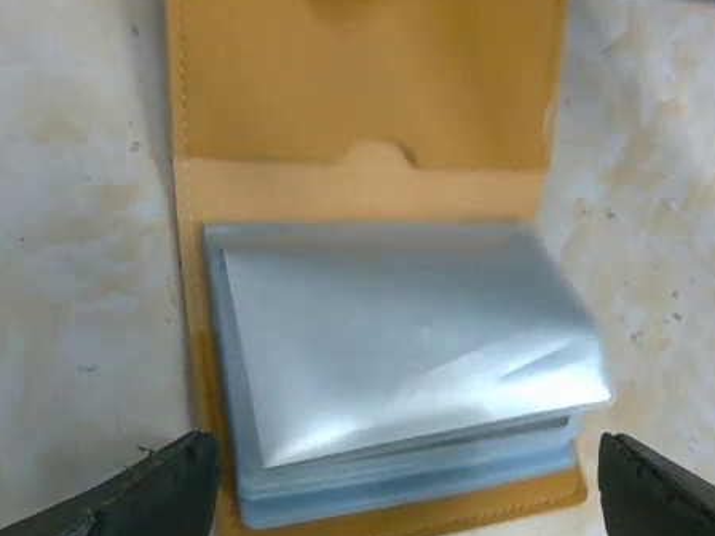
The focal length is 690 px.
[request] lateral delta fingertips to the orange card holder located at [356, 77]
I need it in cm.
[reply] left 1.2 centimetres
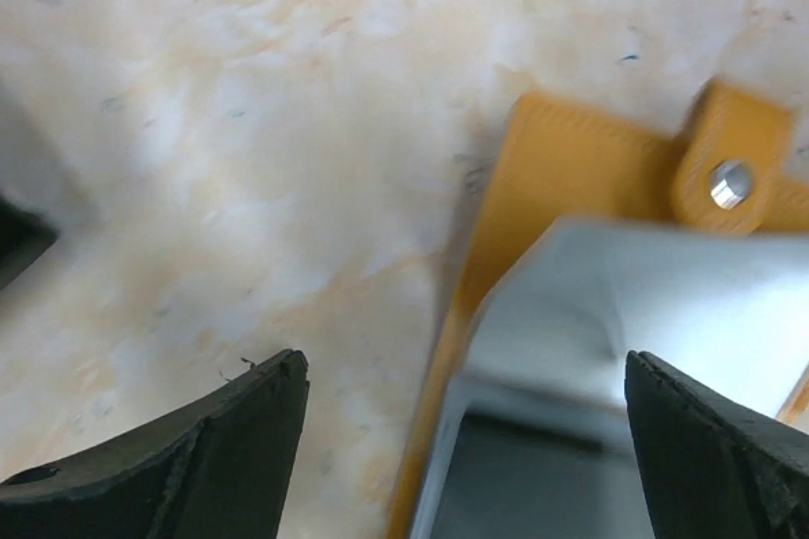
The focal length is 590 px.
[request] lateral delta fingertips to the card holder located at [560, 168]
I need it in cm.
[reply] right 2.3 centimetres
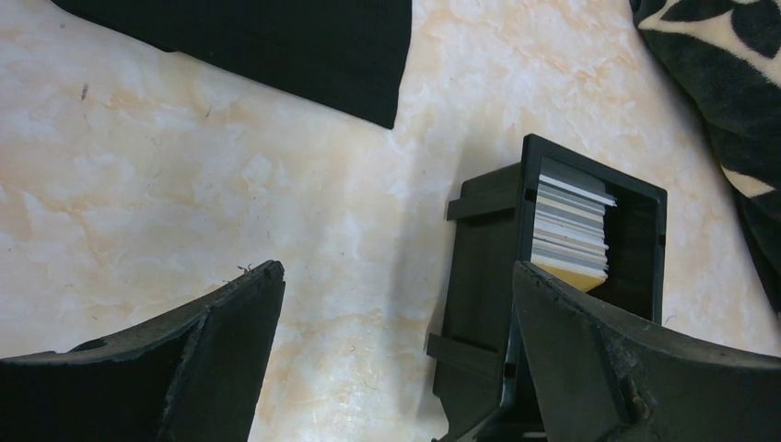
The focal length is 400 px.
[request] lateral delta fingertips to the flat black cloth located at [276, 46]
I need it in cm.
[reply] left 7.0 centimetres
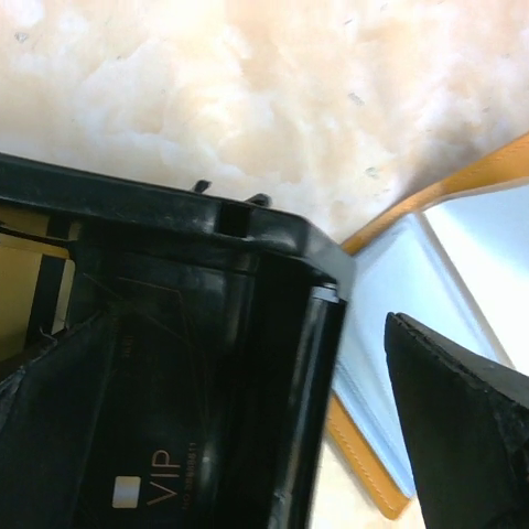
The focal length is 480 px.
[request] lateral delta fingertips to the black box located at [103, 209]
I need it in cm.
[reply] left 2.9 centimetres
